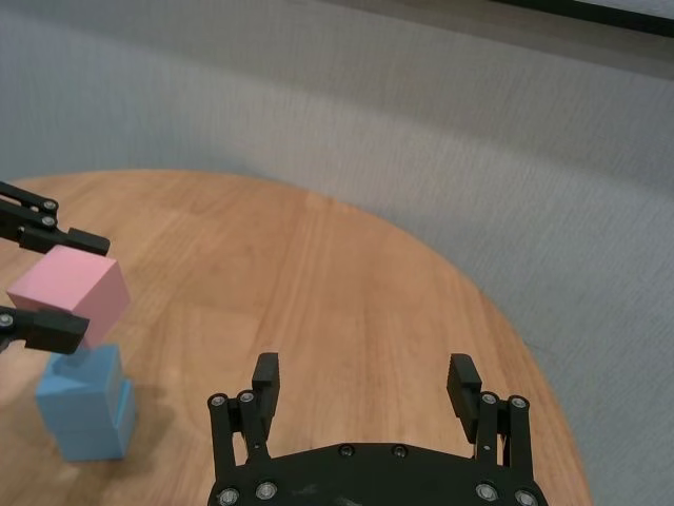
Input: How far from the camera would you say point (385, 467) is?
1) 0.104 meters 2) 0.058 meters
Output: 1)
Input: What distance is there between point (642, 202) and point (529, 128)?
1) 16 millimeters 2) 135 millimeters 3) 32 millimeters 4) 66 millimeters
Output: 2)
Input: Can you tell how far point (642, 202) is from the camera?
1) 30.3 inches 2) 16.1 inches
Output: 2)
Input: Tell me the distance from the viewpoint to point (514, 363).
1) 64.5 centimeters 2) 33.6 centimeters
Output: 2)
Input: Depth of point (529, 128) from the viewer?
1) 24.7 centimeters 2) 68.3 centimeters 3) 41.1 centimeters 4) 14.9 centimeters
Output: 3)
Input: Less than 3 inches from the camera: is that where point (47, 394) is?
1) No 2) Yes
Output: 1)
